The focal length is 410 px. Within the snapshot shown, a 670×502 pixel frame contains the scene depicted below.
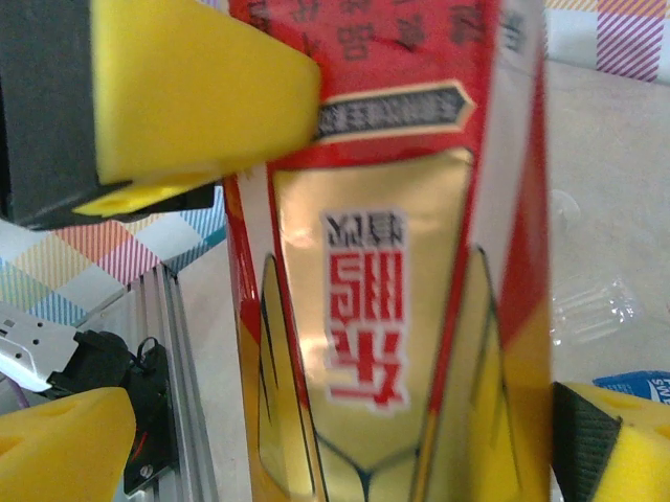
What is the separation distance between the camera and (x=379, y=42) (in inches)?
2.80

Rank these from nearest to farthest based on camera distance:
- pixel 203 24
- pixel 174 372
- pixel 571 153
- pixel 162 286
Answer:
pixel 203 24
pixel 571 153
pixel 174 372
pixel 162 286

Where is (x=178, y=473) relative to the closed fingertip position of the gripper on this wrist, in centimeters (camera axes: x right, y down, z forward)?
(-17.1, 21.2, 36.3)

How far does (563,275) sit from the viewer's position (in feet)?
1.336

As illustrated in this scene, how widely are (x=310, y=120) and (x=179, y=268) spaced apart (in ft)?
2.566

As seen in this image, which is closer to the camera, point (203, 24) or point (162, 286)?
point (203, 24)

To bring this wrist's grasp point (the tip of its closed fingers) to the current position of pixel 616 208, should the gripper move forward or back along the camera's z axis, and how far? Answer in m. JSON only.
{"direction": "forward", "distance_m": 0.336}

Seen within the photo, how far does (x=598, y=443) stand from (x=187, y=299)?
2.153 ft

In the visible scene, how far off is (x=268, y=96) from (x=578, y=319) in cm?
39.5

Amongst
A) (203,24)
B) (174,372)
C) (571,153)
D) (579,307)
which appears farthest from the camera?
(174,372)

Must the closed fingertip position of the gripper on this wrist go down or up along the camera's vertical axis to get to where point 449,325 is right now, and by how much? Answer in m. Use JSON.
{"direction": "up", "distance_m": 0.022}

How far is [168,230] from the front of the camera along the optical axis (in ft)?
2.462

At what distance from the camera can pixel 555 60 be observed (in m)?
0.639

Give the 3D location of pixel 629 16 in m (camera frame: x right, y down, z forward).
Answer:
(0.369, -0.292, 0.503)

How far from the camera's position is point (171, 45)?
0.215 feet

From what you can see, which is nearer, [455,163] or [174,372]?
[455,163]

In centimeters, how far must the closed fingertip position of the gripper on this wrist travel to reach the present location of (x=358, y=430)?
1.6

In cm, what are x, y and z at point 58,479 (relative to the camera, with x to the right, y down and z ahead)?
(-4.7, 3.9, 7.0)

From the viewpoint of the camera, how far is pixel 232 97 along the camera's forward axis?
0.069 metres

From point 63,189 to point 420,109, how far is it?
69 millimetres

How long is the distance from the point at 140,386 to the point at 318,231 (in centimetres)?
50.3

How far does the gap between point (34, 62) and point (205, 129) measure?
0.040m

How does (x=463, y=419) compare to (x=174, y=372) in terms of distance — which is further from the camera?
(x=174, y=372)

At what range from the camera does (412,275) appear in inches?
2.81

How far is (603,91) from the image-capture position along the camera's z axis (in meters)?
0.548

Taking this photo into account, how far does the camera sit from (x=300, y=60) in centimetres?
7.2

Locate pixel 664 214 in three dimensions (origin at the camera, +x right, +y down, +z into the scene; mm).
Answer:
(329, -37, 401)
